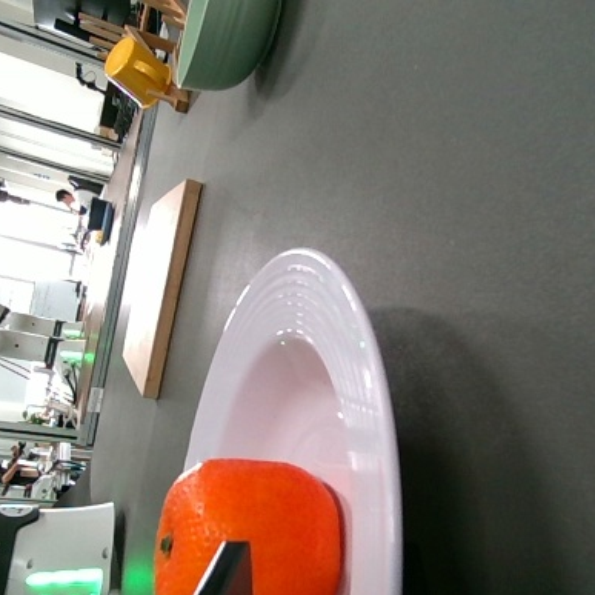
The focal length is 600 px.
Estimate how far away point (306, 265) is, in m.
0.203
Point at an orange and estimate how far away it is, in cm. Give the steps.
Position in the image: (272, 506)
Edges: (156, 555), (342, 555)
Span in the image = 342 - 156 = 186 px
Physical span: about 6.2 cm
Depth = focal length * physical span / span in the image = 600 * 6.2 / 186 = 20.0 cm
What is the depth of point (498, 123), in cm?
17.9
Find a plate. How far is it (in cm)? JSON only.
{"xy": [297, 395], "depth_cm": 24.8}
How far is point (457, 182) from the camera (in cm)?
19.4
